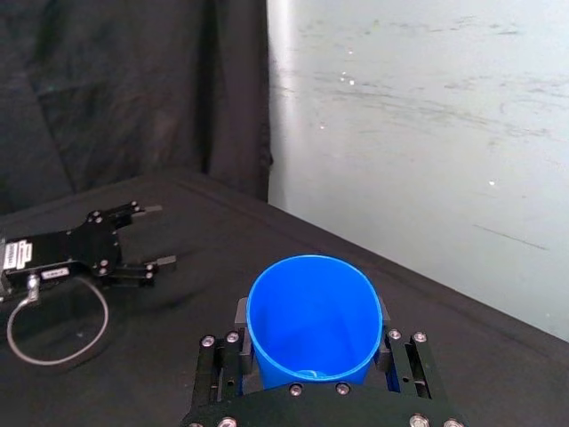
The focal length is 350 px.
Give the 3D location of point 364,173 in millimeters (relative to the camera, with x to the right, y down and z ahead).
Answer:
(178, -105, 817)

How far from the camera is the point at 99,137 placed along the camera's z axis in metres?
0.72

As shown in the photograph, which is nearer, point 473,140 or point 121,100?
point 473,140

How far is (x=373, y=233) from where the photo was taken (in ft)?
2.83

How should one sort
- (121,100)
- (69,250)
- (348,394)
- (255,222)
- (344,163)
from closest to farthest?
(348,394) < (69,250) < (255,222) < (121,100) < (344,163)

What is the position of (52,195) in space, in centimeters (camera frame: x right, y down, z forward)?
(-47.9, -4.8, 70.4)

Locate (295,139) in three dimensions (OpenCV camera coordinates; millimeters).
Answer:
(21, -217, 952)

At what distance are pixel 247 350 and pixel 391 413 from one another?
66 millimetres

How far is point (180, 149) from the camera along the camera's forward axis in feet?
2.79

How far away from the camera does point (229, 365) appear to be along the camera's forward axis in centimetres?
14.6

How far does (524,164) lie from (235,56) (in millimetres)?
625

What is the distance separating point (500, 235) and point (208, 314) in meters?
0.53

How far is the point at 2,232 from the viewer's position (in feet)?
1.97

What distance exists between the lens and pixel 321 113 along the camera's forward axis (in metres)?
0.85

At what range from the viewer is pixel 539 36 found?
1.606ft

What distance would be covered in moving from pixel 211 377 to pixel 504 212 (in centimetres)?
62.7

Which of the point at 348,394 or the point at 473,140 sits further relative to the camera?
the point at 473,140

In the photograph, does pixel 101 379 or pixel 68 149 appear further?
pixel 68 149

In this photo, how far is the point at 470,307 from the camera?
0.41 meters

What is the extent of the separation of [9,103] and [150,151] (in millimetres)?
268

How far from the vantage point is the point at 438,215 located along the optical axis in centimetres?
70.8

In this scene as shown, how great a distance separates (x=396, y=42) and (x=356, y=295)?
0.62 m

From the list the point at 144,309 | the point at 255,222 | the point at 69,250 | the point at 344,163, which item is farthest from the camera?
the point at 344,163
